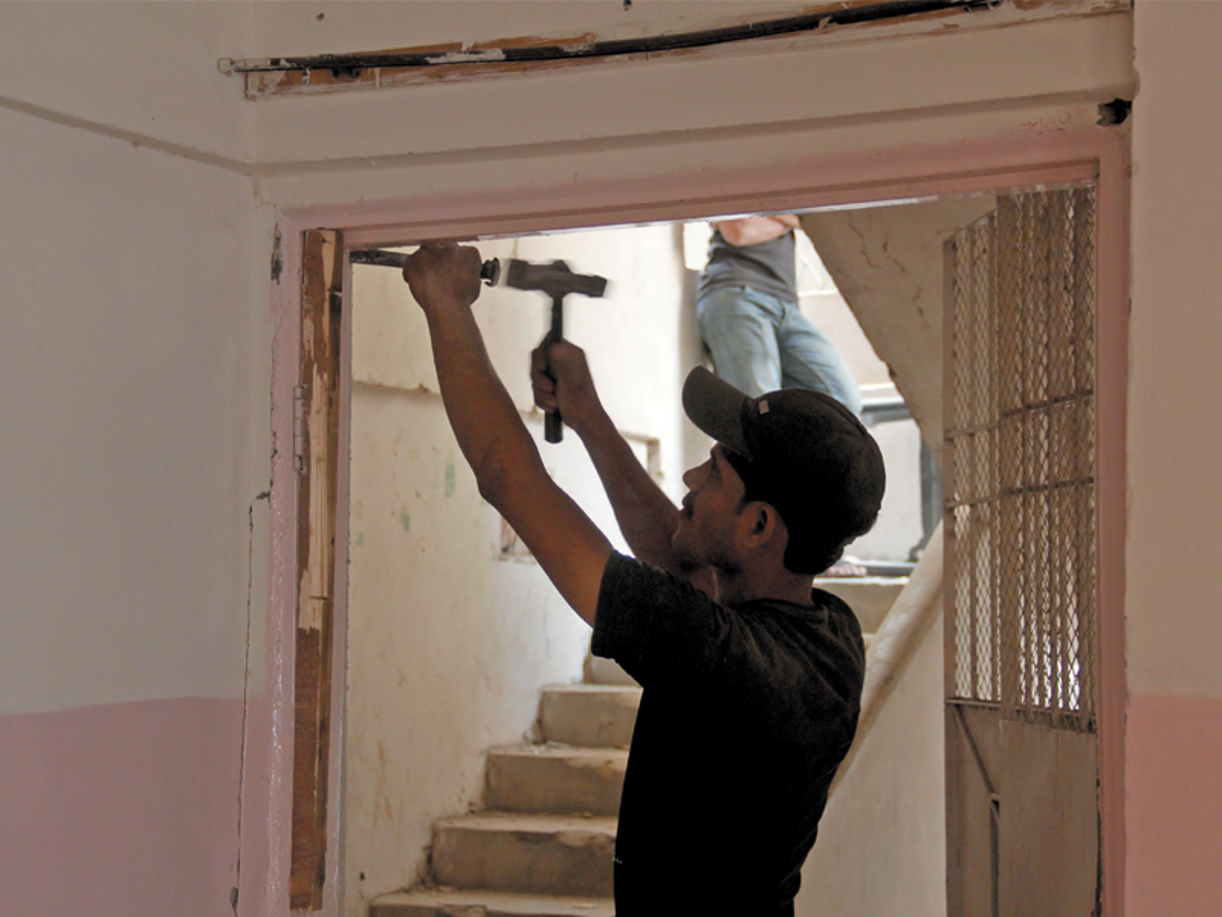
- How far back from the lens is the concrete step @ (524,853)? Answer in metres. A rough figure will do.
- 3.9 meters
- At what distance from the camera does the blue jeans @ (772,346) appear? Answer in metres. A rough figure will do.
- 4.8 meters
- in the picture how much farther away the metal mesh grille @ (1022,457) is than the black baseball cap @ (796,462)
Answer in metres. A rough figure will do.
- 0.7 meters
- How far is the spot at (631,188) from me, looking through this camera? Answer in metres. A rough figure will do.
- 2.0 meters
